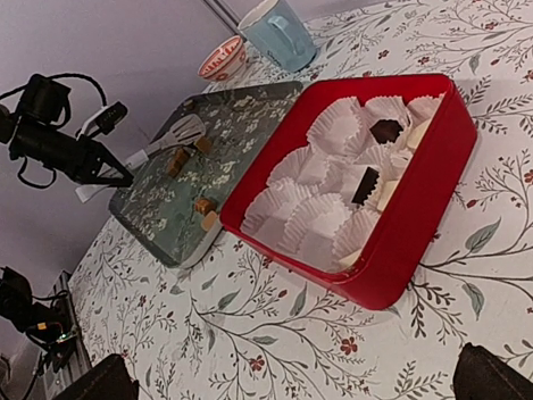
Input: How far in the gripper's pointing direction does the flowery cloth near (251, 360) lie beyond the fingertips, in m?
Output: 0.149 m
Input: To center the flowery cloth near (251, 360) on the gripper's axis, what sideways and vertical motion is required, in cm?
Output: 3.4 cm to the left / 18.3 cm down
